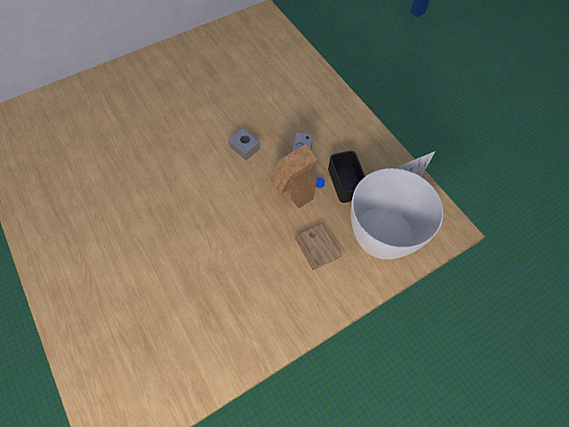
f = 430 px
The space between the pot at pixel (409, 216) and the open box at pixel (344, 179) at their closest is 2.0 centimetres.
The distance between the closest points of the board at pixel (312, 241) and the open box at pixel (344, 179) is 9.1 centimetres.
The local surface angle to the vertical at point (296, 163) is 75 deg.
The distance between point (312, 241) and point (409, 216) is 26.4 centimetres.
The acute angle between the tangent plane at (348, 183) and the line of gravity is 90 deg.
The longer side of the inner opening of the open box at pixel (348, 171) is 11.6 centimetres.
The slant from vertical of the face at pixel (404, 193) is 13 deg.
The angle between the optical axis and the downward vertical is 28 deg.
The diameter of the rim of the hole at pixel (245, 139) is 2.8 centimetres.
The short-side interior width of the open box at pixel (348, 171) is 6.5 centimetres.
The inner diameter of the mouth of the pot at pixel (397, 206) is 20.2 centimetres.
